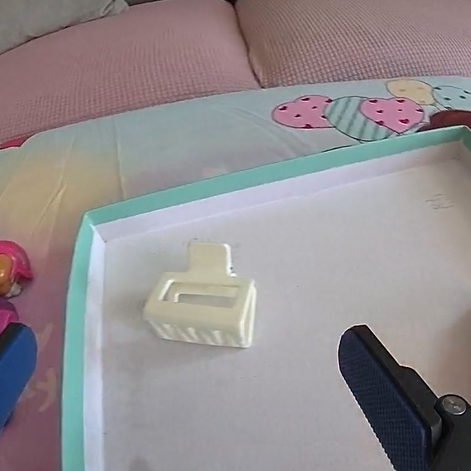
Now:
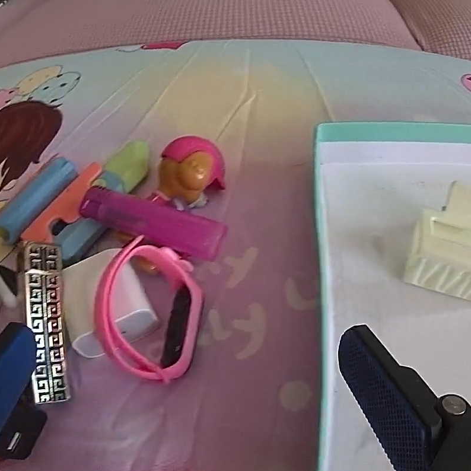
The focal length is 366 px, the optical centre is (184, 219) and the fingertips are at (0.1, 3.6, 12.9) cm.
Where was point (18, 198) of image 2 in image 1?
out of view
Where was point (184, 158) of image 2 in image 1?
out of view
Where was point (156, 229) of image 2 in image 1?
out of view
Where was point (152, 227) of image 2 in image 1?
out of view
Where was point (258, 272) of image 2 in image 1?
[53, 343]
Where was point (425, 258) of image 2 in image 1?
[152, 320]
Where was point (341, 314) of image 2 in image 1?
[107, 371]
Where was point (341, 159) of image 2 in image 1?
[116, 236]
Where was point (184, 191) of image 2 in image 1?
out of view
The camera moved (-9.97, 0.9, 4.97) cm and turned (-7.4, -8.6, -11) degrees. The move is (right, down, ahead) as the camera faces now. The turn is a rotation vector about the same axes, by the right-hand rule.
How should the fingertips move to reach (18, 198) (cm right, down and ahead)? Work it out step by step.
Match in image 1: out of view, so can't triangulate
Estimated depth ~ 21.5 cm
Right of the camera ~ -10.6 cm
Down from the camera ~ -1.4 cm
From the fingertips = (right, down, depth) - fingertips = (-10.6, -1.4, 21.5) - (0.1, 3.6, 12.9) = (-10.7, -5.0, 8.6) cm
Between the fingers? no
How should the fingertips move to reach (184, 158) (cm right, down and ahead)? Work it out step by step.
Match in image 1: out of view, so can't triangulate
Estimated depth ~ 19.5 cm
Right of the camera = (x - centre x) * depth / focal length = (184 - 184) * 19.5 / 366 = 0.0 cm
Down from the camera = (y - centre y) * depth / focal length = (158 - 219) * 19.5 / 366 = -3.2 cm
From the fingertips = (right, down, depth) - fingertips = (0.0, -3.2, 19.5) - (0.1, 3.6, 12.9) = (-0.1, -6.8, 6.6) cm
Between the fingers? no
